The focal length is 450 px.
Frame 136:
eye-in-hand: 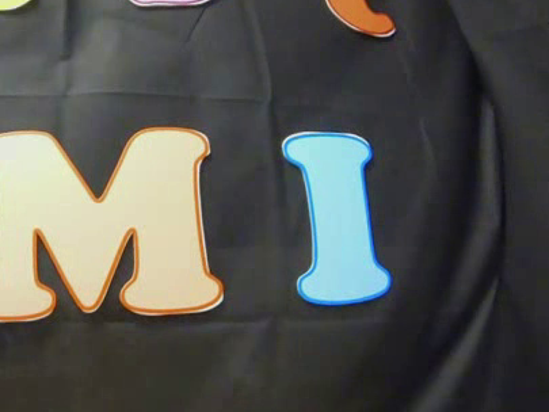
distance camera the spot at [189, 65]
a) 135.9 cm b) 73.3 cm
b

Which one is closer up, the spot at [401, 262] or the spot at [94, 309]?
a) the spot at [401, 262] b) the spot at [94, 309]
b

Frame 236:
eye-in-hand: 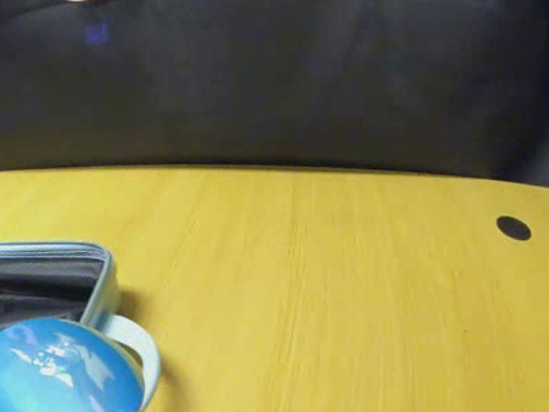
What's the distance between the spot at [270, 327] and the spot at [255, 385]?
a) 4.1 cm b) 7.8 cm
b

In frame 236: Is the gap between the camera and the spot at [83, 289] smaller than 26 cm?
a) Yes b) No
b

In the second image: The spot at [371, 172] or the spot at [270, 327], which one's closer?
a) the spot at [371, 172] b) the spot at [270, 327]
b

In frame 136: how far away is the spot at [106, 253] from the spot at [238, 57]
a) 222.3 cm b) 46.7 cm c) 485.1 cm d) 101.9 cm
b

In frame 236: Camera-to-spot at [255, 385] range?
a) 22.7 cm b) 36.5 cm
b

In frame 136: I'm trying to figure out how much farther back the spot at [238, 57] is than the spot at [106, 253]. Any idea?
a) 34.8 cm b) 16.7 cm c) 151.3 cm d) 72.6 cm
b

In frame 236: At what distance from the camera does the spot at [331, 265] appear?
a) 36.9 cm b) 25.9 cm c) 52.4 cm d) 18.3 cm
c

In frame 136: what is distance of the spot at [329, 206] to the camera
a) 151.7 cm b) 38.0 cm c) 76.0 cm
c

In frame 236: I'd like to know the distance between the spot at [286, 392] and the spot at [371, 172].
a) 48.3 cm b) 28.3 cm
a

